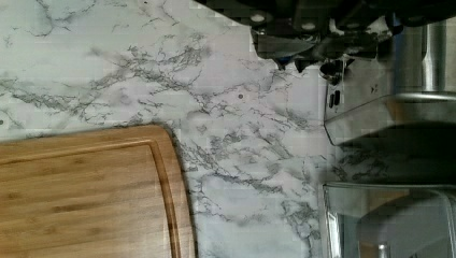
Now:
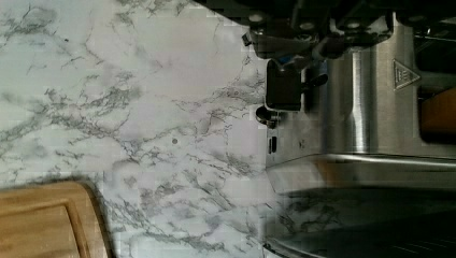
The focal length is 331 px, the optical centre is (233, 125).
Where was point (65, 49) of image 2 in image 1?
[144, 11]
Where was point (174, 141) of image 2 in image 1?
[240, 96]
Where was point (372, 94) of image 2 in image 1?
[443, 41]
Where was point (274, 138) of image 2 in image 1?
[337, 92]
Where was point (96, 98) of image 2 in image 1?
[172, 55]
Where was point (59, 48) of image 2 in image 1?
[139, 10]
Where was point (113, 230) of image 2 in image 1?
[187, 169]
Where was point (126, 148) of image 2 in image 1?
[198, 101]
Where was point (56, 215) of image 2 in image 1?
[141, 152]
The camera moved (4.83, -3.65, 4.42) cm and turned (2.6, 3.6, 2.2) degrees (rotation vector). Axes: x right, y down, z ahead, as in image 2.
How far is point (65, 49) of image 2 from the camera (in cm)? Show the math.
Match in image 1: (144, 11)
Lens distortion: small
Without the rotation = (144, 11) rotated by (-2.6, -3.6, -2.2) degrees = (119, 29)
Parallax in x = 119 - 65 = 54 px
Pixels from centre = 119 - 233 = -114 px
Depth = (focal length * move right - pixels from centre * move ahead) / parallax = (331 * 4.83 - (-114) * 4.42) / 54 = (1598.73 - (-503.88)) / 54 = 2102.61 / 54 = 38.9 cm
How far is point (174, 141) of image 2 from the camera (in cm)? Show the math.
Match in image 1: (240, 96)
Lens distortion: small
Without the rotation = (240, 96) rotated by (-2.6, -3.6, -2.2) degrees = (218, 111)
Parallax in x = 218 - 174 = 44 px
Pixels from centre = 218 - 233 = -15 px
Depth = (focal length * move right - pixels from centre * move ahead) / parallax = (331 * 4.83 - (-15) * 4.42) / 44 = (1598.73 - (-66.3)) / 44 = 1665.03 / 44 = 37.8 cm
